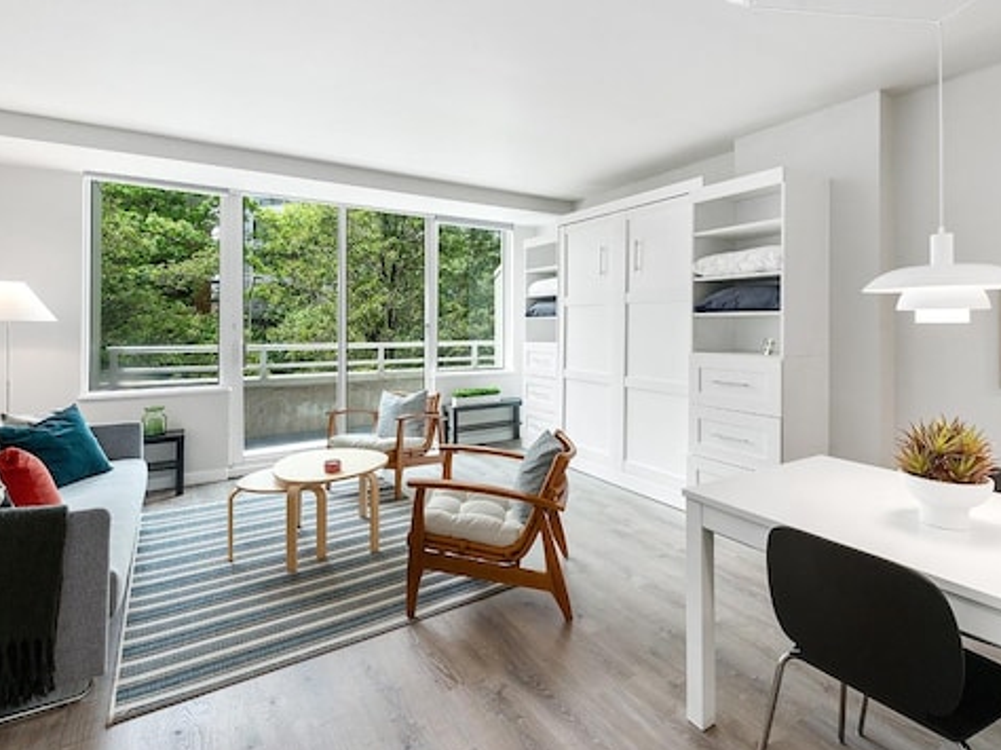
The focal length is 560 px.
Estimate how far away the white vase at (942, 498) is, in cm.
146.6
